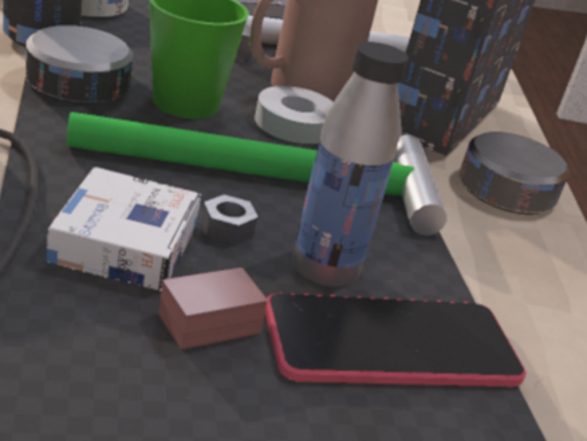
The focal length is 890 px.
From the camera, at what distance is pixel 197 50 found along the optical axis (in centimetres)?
70.3

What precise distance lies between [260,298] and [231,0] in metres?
0.330

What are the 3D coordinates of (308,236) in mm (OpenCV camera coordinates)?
(10, 10, 567)

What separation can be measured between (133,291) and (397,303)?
164 mm

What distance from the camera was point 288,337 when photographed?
510mm

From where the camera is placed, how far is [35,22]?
778 millimetres

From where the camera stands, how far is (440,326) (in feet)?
1.800

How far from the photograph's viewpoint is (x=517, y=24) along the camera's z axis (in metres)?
0.827

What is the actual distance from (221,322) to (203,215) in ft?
0.406

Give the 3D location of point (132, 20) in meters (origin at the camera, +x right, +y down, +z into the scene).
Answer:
(-0.161, -0.198, 0.902)

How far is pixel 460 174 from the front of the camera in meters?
0.746

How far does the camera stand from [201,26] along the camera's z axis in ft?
2.265

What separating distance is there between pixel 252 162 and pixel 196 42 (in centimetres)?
11.0

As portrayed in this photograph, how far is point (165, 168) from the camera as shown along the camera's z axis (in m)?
0.665
